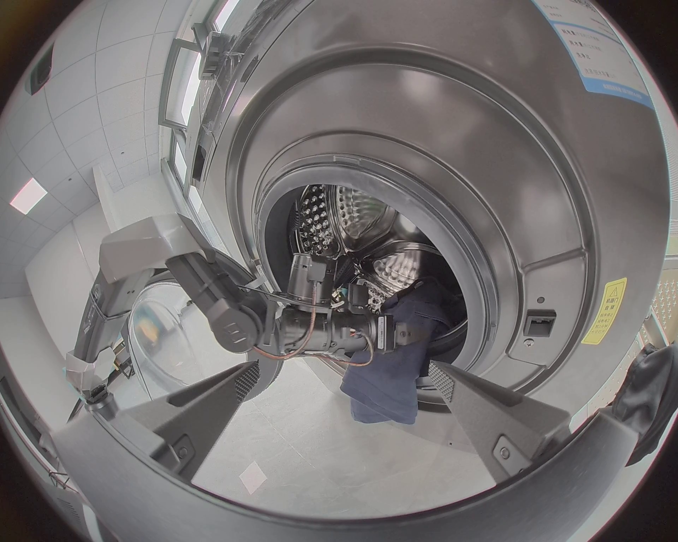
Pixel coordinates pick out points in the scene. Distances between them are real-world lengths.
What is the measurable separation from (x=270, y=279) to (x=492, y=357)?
334 mm

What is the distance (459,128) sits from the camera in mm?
67

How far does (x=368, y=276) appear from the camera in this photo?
1.902ft

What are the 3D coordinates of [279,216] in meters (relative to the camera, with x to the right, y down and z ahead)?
(-0.082, -0.074, 0.241)

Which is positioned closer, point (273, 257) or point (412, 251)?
point (273, 257)

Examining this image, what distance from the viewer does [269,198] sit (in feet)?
0.620

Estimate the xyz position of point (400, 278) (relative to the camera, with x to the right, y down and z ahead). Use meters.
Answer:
(0.174, 0.025, 0.497)

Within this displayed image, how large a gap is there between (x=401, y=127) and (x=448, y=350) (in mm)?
253

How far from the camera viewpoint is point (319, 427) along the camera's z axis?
1.591ft

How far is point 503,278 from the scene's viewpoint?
9.3cm

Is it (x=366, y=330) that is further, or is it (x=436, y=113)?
(x=366, y=330)

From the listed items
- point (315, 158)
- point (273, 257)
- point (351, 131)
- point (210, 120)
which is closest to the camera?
point (351, 131)

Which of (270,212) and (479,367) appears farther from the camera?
(270,212)

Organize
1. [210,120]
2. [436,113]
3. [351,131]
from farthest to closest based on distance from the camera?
[210,120] > [351,131] > [436,113]

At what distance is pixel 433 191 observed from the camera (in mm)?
96

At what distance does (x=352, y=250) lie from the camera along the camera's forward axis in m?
0.578

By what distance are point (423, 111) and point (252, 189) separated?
207 mm

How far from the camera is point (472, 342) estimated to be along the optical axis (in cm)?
12.9

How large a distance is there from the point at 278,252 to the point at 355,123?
0.241 m

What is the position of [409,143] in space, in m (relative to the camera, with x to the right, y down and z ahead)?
(0.041, -0.073, 0.088)

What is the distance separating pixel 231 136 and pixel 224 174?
7.0cm

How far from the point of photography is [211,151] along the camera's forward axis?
203mm

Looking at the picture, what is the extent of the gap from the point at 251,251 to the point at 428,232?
303 mm
